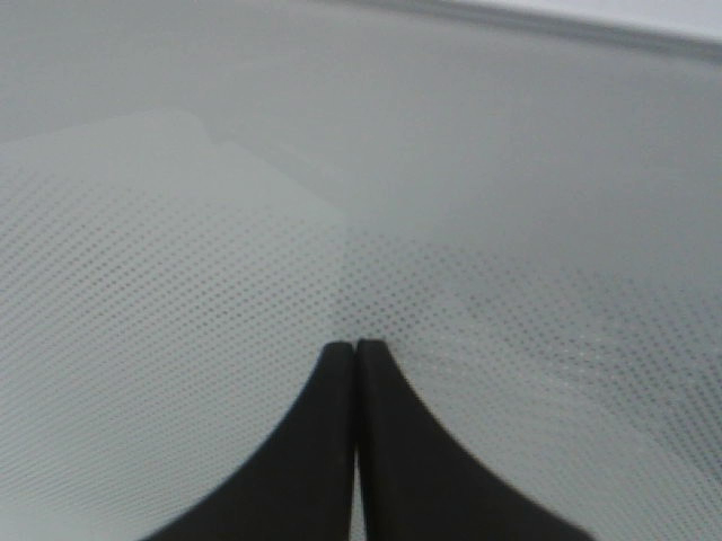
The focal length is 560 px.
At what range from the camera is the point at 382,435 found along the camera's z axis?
82 mm

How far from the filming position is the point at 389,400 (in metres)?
0.09

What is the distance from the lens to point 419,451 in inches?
3.03

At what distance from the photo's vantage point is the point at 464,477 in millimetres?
70

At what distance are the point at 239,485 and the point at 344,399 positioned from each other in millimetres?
25

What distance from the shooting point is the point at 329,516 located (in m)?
0.06

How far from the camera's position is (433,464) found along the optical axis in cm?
7.4

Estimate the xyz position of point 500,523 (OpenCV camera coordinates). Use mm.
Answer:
(15, 29, 60)

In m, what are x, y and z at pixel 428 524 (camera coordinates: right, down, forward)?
(0.007, 0.030, 0.060)

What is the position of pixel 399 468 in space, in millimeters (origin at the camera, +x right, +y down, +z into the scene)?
(5, 29, 73)

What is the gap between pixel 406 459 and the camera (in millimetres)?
75

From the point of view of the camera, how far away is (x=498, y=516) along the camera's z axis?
61 mm

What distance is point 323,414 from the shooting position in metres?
0.09
